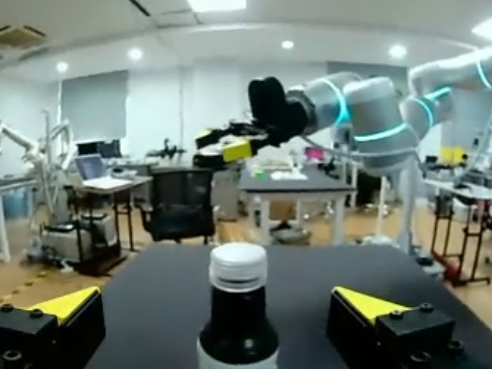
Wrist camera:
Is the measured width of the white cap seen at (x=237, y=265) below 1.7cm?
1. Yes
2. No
2
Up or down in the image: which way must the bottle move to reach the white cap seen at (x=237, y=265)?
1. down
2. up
2
